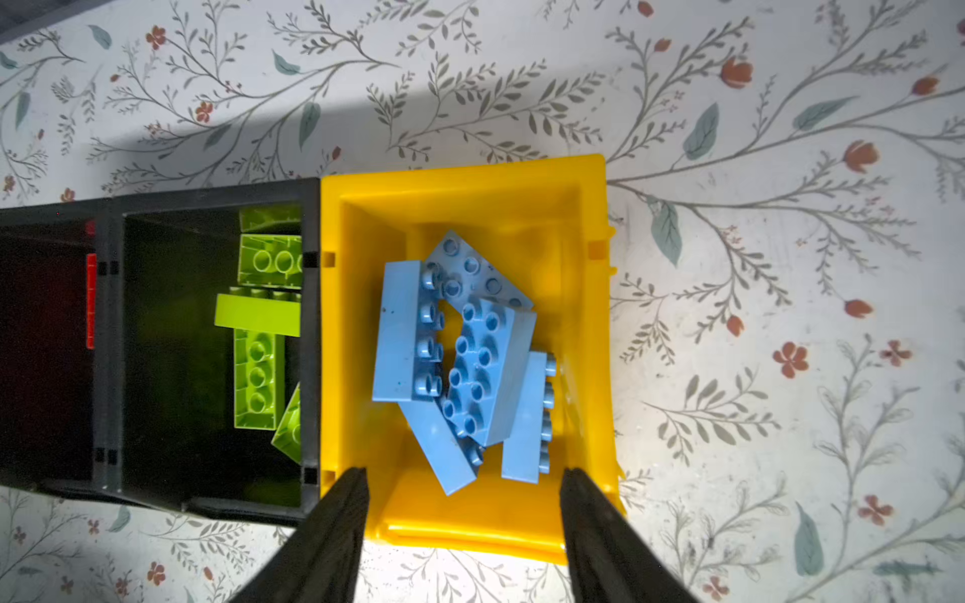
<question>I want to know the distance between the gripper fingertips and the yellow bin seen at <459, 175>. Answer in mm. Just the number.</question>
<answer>107</answer>
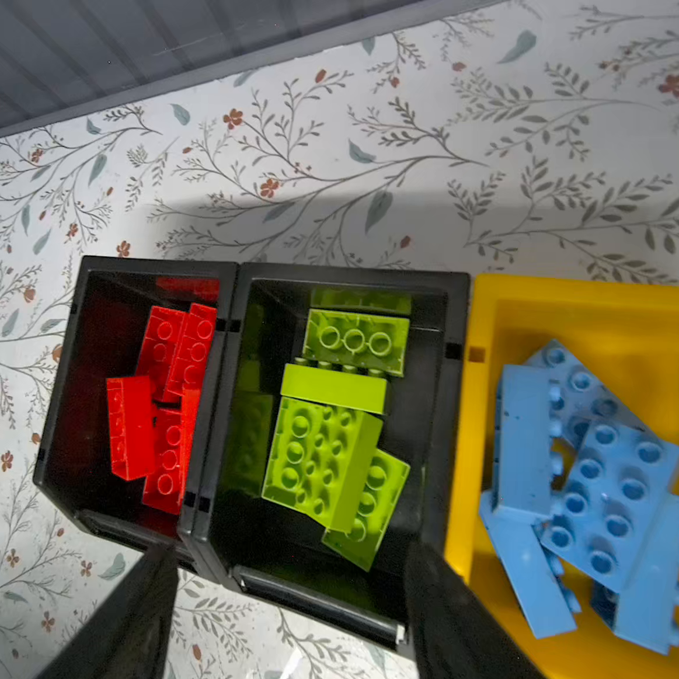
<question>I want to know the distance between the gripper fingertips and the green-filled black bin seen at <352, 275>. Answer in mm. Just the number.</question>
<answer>135</answer>
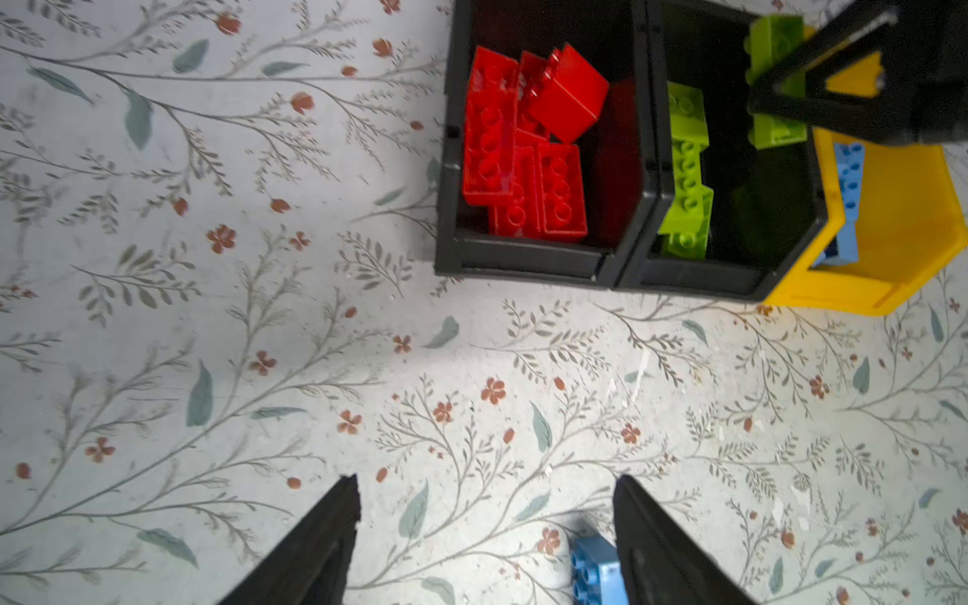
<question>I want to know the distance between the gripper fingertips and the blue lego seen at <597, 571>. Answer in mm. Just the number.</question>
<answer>150</answer>
